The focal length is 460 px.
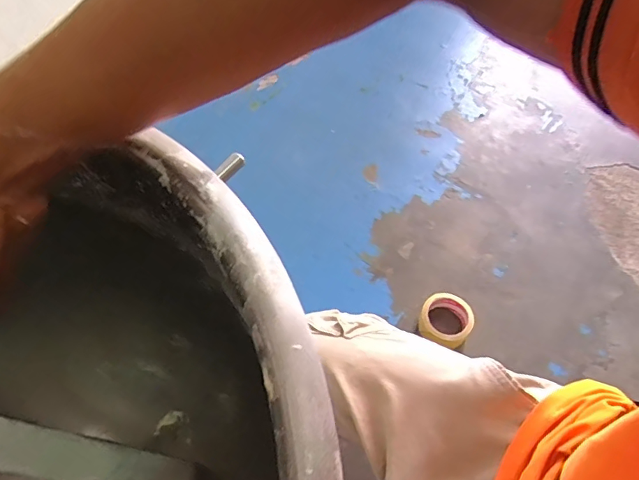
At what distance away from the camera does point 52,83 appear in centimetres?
19.0

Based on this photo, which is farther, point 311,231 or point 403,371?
point 311,231

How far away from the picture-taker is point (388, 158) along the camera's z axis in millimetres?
1150

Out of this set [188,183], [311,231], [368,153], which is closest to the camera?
[188,183]

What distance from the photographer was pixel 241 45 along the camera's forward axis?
21.6 centimetres

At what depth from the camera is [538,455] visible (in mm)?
472

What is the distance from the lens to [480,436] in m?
0.508

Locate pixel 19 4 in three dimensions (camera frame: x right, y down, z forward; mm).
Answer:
(-516, -406, 783)

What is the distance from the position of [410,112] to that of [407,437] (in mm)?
905

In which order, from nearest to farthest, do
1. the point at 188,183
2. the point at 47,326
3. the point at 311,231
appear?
the point at 188,183, the point at 47,326, the point at 311,231

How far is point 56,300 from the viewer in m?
0.544

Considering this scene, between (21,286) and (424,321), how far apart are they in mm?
671

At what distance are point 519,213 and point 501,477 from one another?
0.787 metres

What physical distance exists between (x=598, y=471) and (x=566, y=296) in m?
0.794

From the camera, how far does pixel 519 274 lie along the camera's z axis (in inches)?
39.89

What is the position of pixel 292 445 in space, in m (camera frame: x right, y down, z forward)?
(-0.010, 0.075, 0.167)

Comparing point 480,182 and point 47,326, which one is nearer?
point 47,326

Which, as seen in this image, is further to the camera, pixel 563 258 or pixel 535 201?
pixel 535 201

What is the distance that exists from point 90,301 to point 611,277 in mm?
1042

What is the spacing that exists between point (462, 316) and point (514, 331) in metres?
0.117

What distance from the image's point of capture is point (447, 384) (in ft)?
1.738

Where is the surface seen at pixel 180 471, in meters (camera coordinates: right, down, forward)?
(-0.093, 0.156, 0.307)

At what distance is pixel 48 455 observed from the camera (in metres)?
0.264
